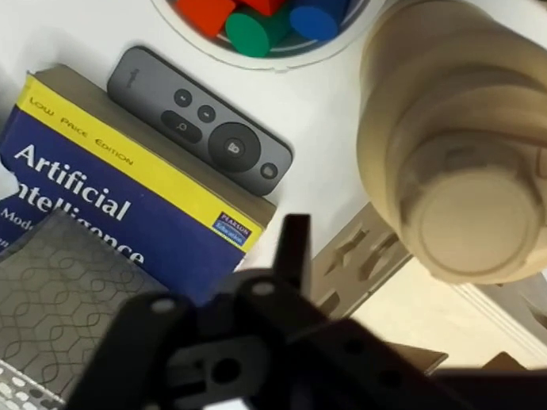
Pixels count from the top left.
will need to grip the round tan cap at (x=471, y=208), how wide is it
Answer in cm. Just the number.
3.9
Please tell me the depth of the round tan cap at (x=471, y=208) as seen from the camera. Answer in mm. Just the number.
162
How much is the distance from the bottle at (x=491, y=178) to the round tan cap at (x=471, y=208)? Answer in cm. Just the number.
1.0
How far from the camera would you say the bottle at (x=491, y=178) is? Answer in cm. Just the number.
15.9
